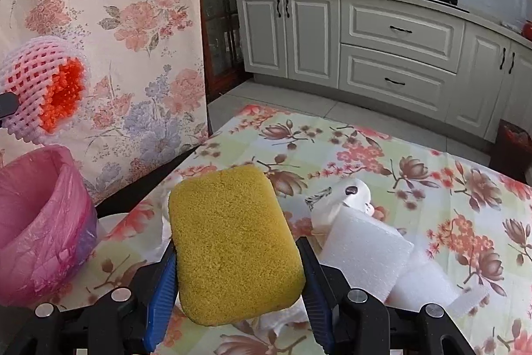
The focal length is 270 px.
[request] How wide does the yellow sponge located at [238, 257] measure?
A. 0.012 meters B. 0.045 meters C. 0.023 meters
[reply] B
